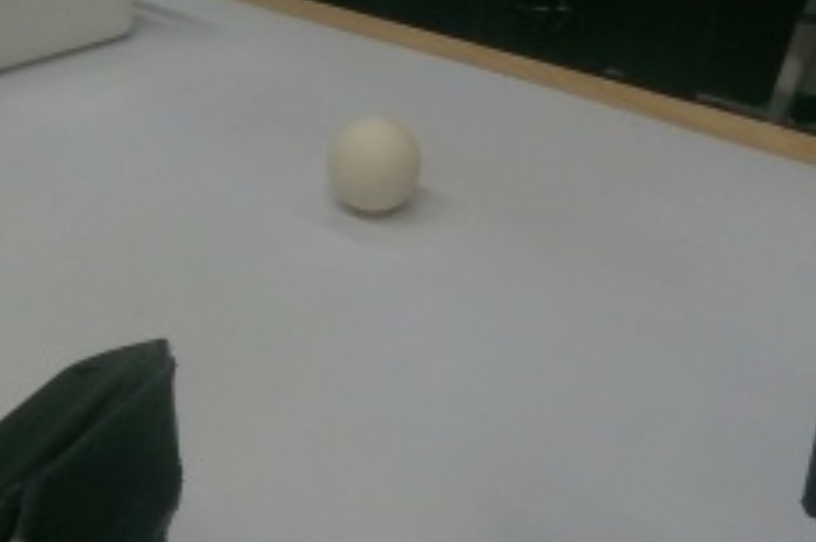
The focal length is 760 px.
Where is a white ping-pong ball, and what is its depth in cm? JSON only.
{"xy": [372, 155], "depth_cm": 31.4}
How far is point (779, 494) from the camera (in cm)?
22.2
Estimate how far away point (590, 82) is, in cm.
53.8
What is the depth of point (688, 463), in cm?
23.0
